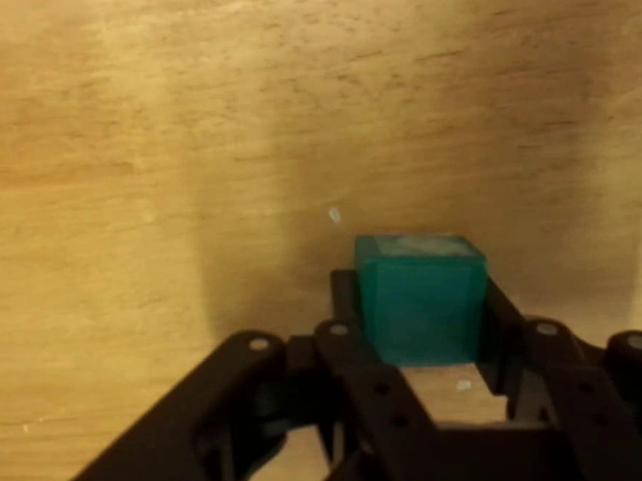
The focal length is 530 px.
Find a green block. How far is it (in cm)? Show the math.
Location: (424, 310)
Edges: (359, 301), (484, 301)
Apparent size = 484 - 359 = 125 px
Actual size: about 3.4 cm
Depth = focal length * actual size / apparent size = 530 * 3.4 / 125 = 14.4 cm
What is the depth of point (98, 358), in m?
0.192
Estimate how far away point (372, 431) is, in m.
0.085
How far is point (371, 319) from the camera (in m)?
0.145
